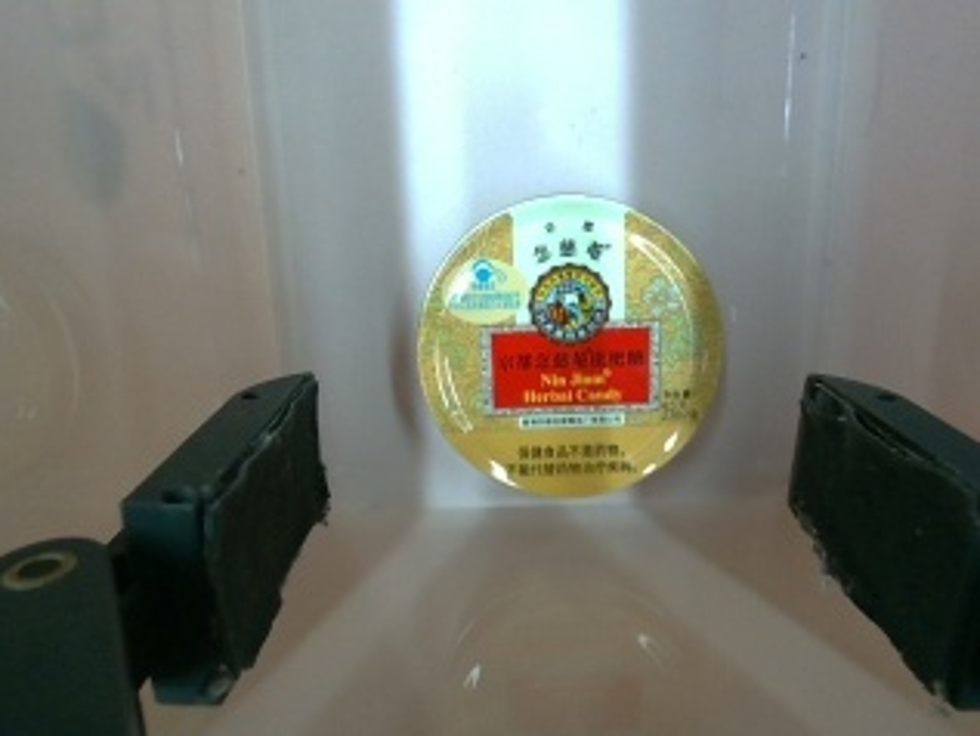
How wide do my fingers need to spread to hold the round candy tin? Approx. 6.7 centimeters.
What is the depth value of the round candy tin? Approx. 15.1 centimeters.
